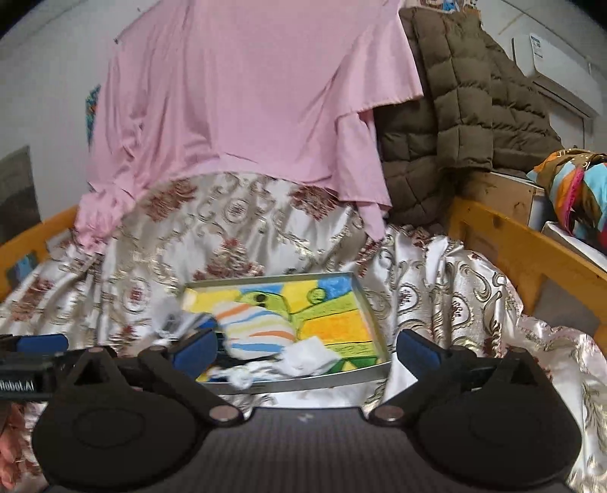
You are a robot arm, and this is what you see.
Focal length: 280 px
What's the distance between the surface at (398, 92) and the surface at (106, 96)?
Just about 109.1 centimeters.

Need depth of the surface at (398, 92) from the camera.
58.5 centimeters.

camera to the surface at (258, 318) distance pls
Approximately 40.8 centimeters.

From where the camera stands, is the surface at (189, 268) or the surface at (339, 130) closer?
The surface at (189, 268) sits closer.

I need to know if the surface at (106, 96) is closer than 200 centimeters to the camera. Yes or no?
Yes.

